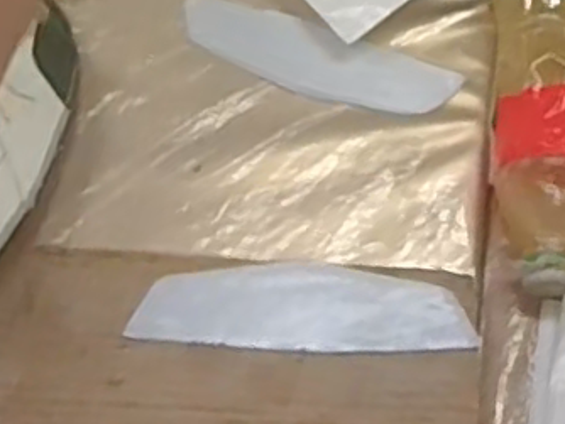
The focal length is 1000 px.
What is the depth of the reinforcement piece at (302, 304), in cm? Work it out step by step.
Edges: (125, 329), (475, 329)
Physical span: about 19.3 cm
Span in the image = 475 - 125 = 350 px
Distance from the camera = focal length * physical span / span in the image = 1000 * 19.3 / 350 = 55.1 cm
